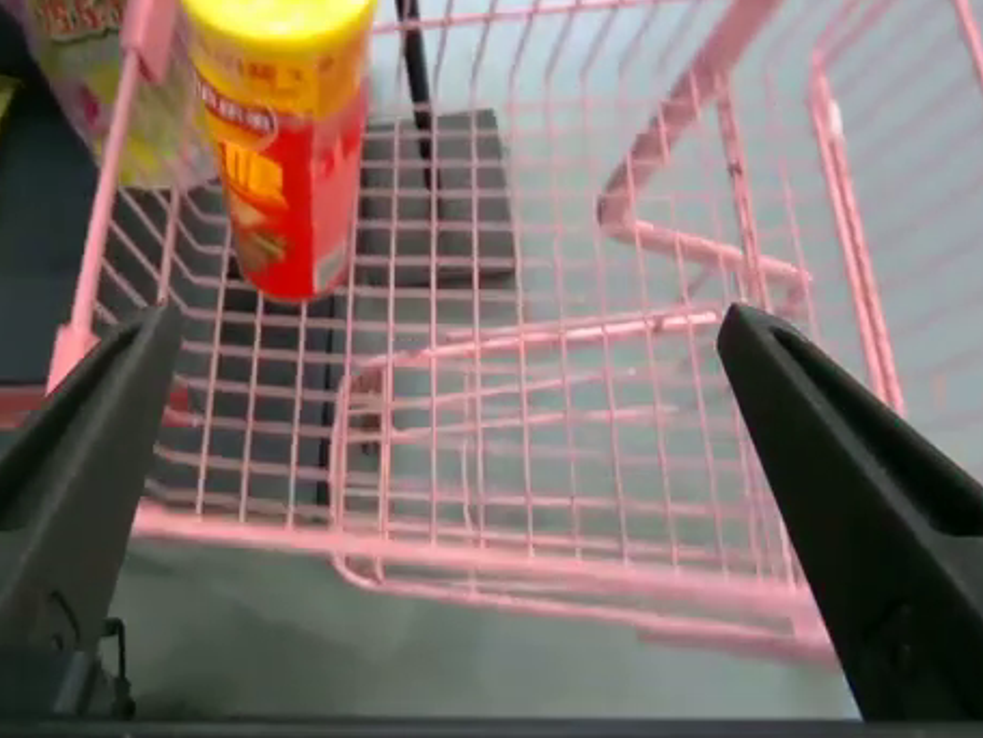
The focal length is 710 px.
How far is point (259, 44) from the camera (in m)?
0.221
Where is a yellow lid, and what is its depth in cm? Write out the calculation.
Pixel: (281, 5)
Endpoints: (184, 6), (374, 6)
Size in pixels = 374 - 184 = 190 px
Real size: about 5.9 cm
Distance = focal length * real size / size in pixels = 710 * 5.9 / 190 = 22.0 cm
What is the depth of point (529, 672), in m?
0.873
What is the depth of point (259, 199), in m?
0.310
